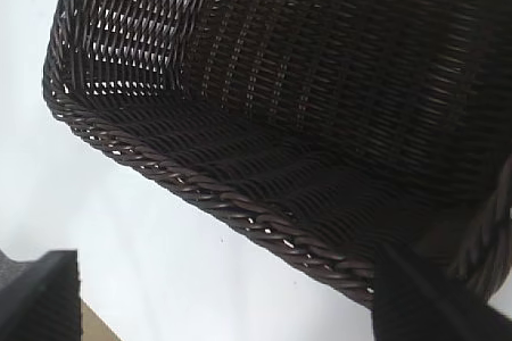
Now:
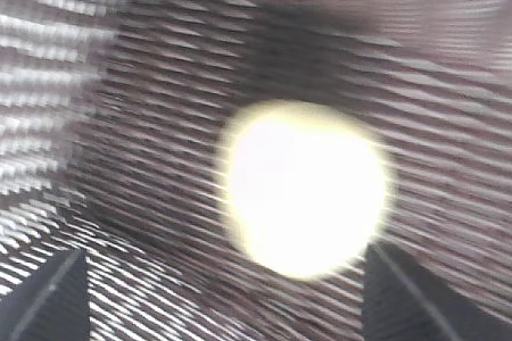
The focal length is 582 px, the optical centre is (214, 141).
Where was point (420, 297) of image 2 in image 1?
on the gripper
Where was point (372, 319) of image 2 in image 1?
on the gripper
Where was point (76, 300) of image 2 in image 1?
on the gripper
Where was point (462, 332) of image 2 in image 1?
on the gripper
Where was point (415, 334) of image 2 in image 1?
on the gripper
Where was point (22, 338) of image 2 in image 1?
on the gripper
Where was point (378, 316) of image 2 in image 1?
on the gripper
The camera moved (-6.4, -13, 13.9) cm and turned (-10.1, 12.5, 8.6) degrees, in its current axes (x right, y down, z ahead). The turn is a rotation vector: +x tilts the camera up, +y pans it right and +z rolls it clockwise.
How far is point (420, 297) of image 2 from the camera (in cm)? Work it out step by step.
Match in image 1: it moves with the camera, so can't triangulate
Estimated depth ≈ 9.5 cm
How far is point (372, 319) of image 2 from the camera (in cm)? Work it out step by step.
Match in image 1: it moves with the camera, so can't triangulate
Estimated depth ≈ 11.6 cm
